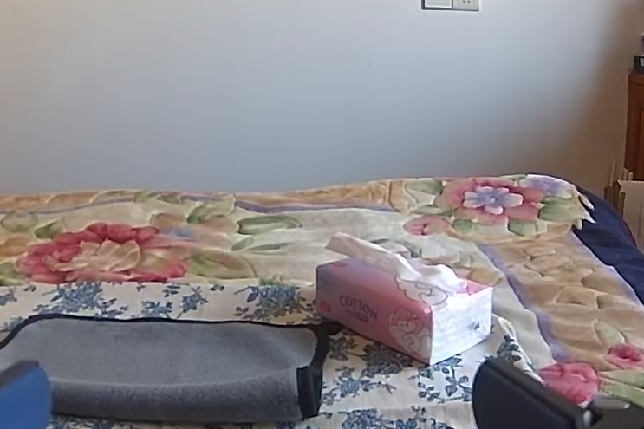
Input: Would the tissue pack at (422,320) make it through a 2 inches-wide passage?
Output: no
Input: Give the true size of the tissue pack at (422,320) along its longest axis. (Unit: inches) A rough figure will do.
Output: 7
